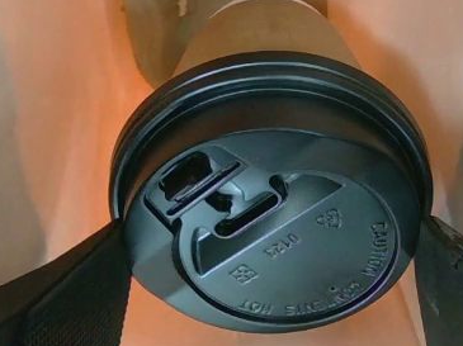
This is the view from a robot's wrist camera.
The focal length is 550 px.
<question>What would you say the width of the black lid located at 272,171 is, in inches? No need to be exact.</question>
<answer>3 inches</answer>
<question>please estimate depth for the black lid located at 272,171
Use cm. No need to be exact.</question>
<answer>13 centimetres</answer>
